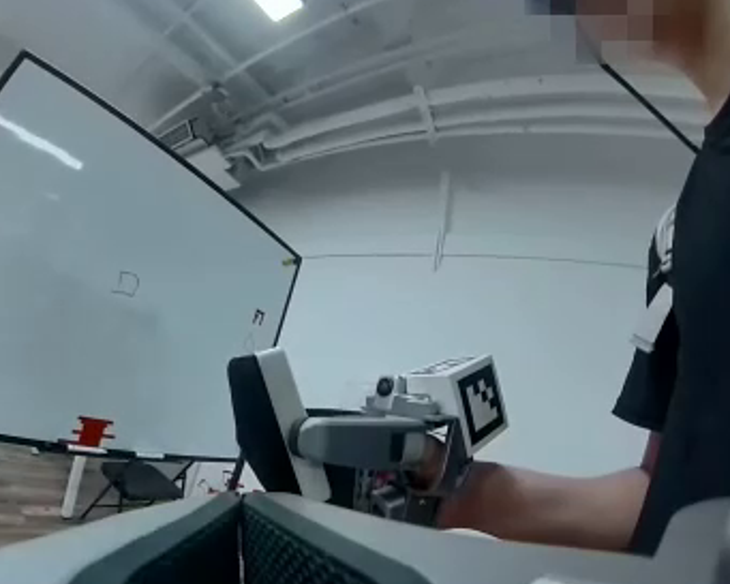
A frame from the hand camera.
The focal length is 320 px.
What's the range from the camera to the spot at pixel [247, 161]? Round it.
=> 286 centimetres from the camera.
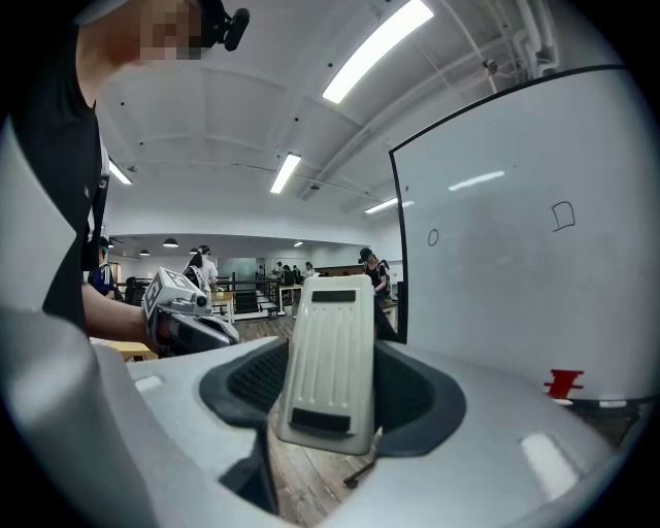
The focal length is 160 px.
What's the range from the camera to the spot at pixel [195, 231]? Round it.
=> 363 centimetres from the camera.
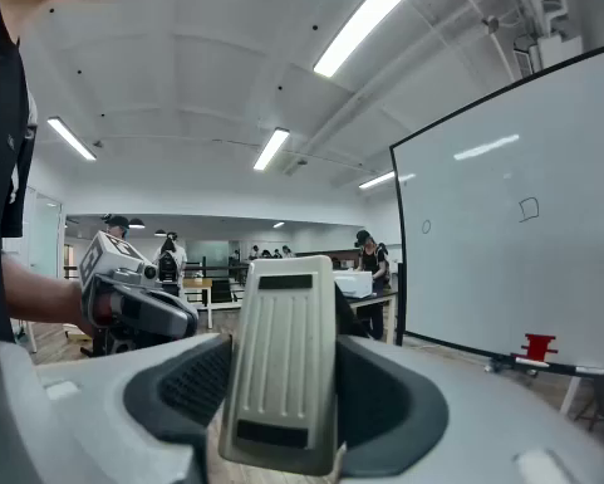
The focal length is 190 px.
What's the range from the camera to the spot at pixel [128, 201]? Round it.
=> 375 centimetres from the camera.
